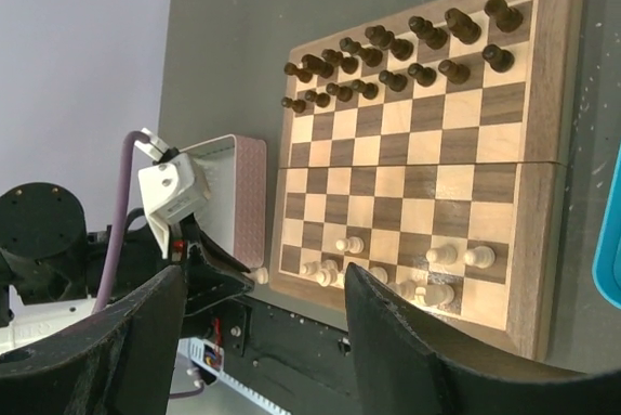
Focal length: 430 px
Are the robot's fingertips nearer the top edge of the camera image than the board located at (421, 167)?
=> no
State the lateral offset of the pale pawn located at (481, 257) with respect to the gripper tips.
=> 15.2 centimeters to the right
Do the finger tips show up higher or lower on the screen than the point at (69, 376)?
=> higher
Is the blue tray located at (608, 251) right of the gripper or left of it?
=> right
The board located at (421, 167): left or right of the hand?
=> right
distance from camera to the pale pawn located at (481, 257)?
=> approximately 30.2 centimeters
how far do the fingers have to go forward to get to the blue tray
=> approximately 6.7 centimeters
